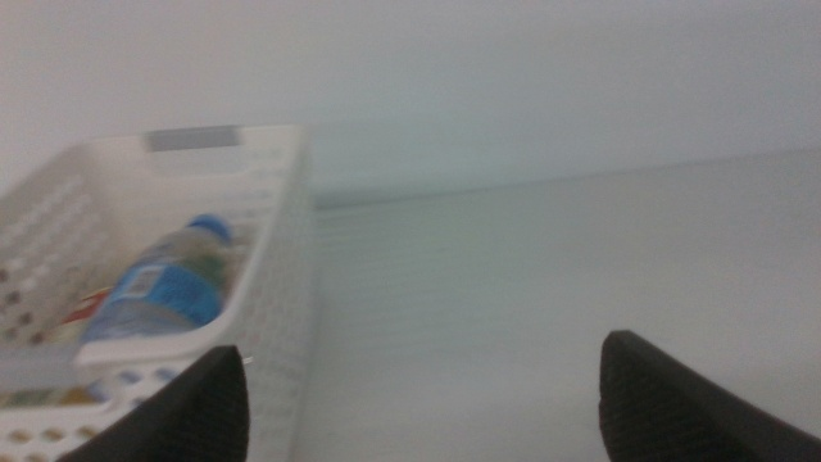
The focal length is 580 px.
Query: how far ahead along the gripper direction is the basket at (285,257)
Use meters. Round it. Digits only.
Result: 0.21
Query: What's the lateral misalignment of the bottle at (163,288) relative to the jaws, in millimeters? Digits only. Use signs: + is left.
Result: 147
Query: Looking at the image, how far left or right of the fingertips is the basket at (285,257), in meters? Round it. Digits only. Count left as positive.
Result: 0.08
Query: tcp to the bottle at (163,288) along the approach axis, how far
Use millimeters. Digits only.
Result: 205
